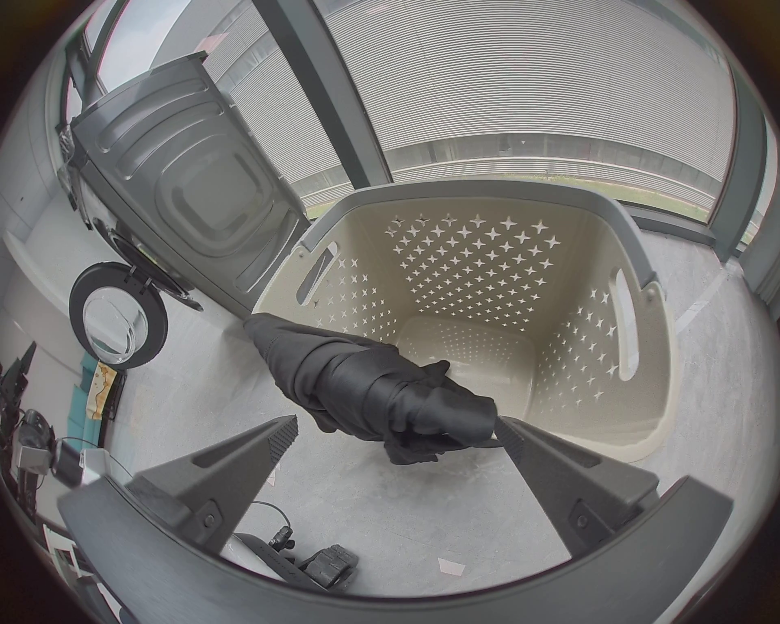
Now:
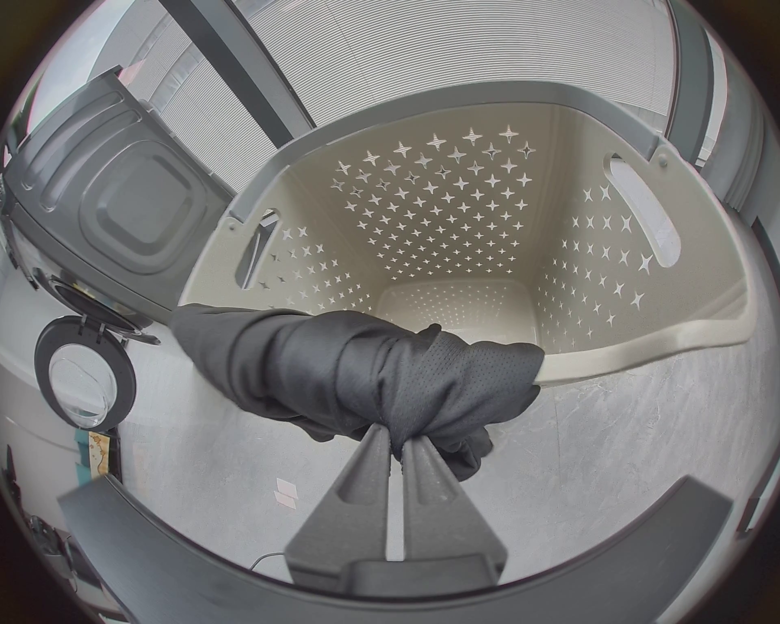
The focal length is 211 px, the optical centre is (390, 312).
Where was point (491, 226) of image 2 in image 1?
[512, 291]
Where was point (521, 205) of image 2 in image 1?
[540, 282]
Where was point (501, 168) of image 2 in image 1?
[527, 251]
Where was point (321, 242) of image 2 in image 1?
[367, 273]
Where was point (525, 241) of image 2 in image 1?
[539, 308]
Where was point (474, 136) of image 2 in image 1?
[510, 222]
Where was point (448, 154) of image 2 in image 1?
[485, 232]
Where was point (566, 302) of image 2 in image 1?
[557, 373]
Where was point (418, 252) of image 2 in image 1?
[446, 296]
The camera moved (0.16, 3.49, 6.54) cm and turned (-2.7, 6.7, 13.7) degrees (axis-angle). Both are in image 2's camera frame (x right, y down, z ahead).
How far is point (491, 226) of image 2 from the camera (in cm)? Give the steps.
Same point in image 1: (512, 291)
Lens distortion: too large to triangulate
Estimated depth ≈ 28.8 cm
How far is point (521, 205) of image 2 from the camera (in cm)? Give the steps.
Same point in image 1: (540, 282)
Lens distortion: too large to triangulate
Estimated depth ≈ 23.9 cm
